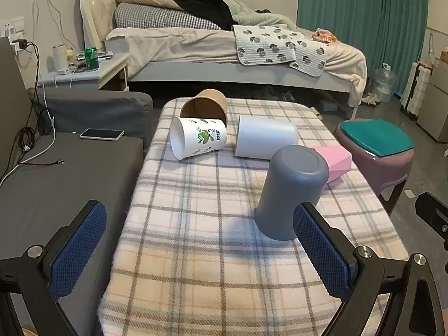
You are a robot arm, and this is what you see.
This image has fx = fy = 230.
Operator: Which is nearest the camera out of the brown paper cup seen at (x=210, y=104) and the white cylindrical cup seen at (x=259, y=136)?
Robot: The white cylindrical cup is the nearer one.
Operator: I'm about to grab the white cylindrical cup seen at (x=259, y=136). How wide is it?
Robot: Approximately 6.7 centimetres.
